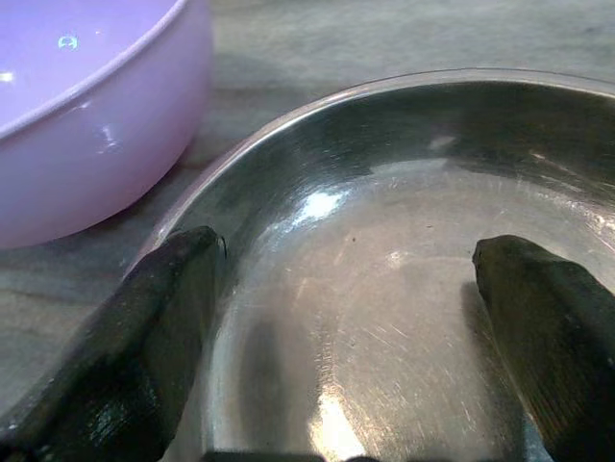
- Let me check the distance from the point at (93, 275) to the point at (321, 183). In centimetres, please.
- 8.2 centimetres
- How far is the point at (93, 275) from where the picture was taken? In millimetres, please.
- 129 millimetres
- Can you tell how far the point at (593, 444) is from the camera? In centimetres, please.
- 6.1 centimetres
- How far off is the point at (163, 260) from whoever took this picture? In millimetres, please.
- 77 millimetres
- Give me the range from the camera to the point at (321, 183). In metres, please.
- 0.134 metres
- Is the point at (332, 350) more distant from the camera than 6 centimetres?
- yep
